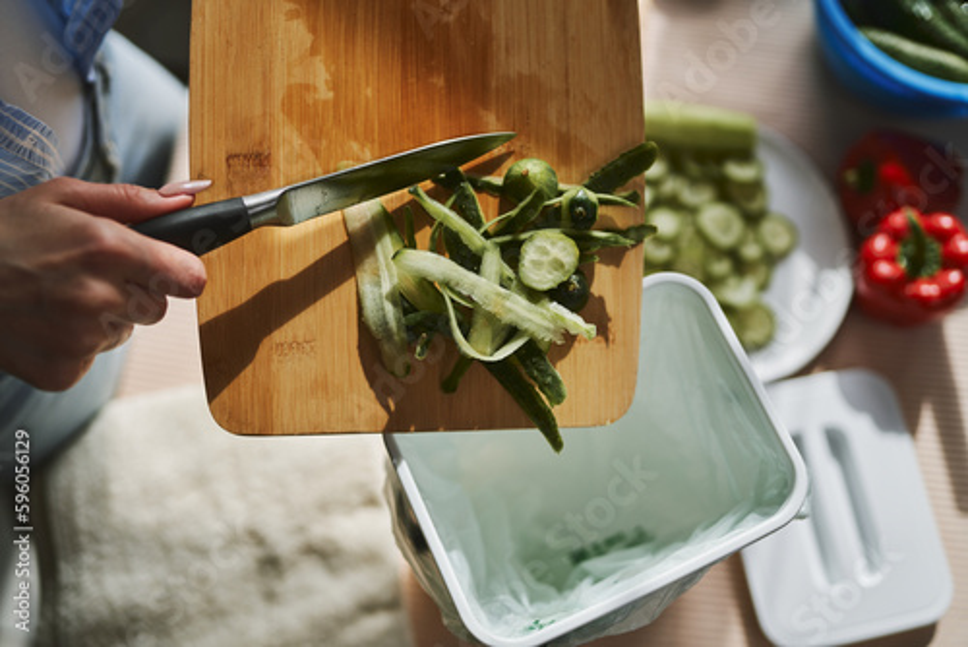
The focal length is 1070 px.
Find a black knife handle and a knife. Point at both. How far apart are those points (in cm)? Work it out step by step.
Black knife handle: at (200, 225), depth ≈ 58.5 cm
Knife: at (314, 194), depth ≈ 59.8 cm
Offset across the image ≈ 6.3 cm
Depth offset = 59.8 − 58.5 = 1.3 cm
Distance = √(offset across the image² + depth offset²) = √(6.3² + 1.3²) = 6.4 cm
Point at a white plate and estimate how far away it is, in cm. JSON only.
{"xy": [808, 266], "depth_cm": 79.1}
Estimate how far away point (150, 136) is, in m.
0.77
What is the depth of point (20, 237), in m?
0.58
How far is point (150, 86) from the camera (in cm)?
76.1
